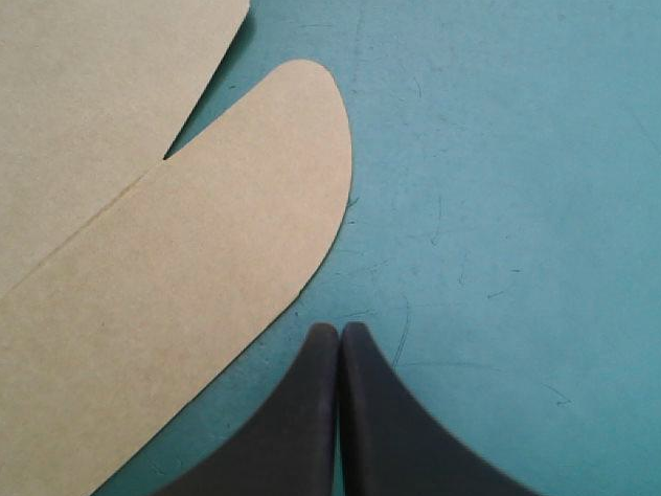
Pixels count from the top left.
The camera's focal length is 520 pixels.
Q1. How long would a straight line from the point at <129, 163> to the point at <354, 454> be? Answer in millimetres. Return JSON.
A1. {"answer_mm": 214}

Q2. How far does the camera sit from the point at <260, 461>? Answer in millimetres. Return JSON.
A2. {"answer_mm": 69}

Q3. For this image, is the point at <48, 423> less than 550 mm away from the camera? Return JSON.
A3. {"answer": true}

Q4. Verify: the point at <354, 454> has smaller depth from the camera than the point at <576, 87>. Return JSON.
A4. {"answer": true}

